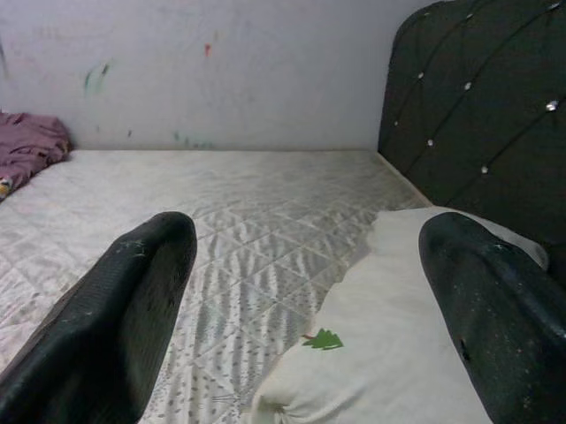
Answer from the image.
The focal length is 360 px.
Seen from the camera, pixel (220, 210) lies at a depth of 100.4 cm.
Pixel (200, 367) sits 54.7 cm from the camera.
Comparing pixel (435, 254) and pixel (476, 211), the more distant object is pixel (476, 211).
Of pixel (355, 199) and pixel (264, 336), the camera is closer to pixel (264, 336).
distance from pixel (355, 199) to pixel (435, 254) is roughly 102.0 cm
In this image, the depth of pixel (419, 32) is roughly 114.8 cm.
